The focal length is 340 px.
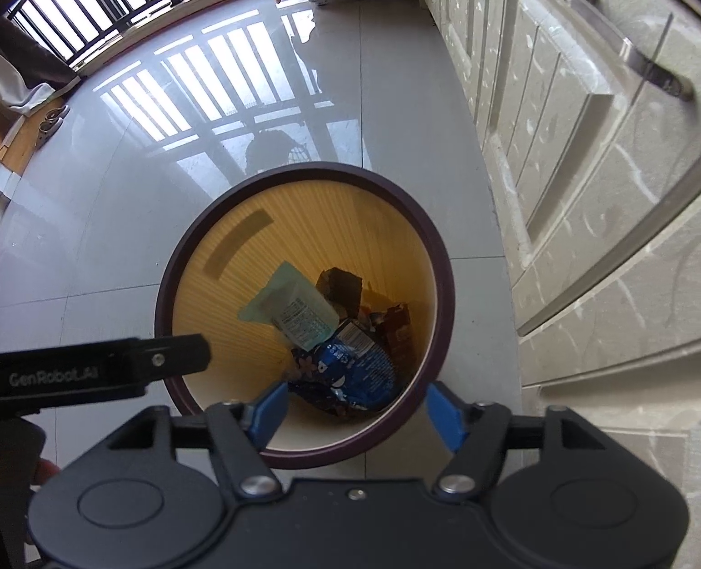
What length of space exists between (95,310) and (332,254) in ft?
2.014

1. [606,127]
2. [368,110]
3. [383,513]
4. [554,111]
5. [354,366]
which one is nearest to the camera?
[383,513]

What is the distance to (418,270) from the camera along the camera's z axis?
10.81 inches

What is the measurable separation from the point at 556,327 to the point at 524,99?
0.714ft

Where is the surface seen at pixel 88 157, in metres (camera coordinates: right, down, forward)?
(-0.941, -0.473, 0.881)

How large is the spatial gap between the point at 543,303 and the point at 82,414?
85.6 centimetres

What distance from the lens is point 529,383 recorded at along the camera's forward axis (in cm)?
31.9

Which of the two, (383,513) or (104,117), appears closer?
(383,513)

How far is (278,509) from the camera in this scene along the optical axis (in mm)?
48

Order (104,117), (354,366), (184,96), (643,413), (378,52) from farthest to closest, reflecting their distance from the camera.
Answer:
1. (104,117)
2. (184,96)
3. (378,52)
4. (354,366)
5. (643,413)

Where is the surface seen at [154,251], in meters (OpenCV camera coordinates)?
(-0.412, -0.075, 0.627)

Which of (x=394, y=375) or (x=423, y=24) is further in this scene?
(x=423, y=24)

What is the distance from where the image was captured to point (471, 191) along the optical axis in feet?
1.738

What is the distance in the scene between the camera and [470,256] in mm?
491

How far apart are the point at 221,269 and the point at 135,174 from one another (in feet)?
2.228

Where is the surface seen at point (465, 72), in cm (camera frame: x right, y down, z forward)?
(19.3, -36.7, 47.5)

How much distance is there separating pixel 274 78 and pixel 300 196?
0.668m

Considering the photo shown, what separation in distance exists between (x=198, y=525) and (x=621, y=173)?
0.741 ft

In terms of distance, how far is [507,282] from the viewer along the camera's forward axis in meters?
0.466

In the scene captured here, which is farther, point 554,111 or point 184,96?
point 184,96

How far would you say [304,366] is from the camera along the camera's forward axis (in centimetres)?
41.7

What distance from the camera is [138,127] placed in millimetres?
842

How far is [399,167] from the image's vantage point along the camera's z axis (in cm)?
57.3
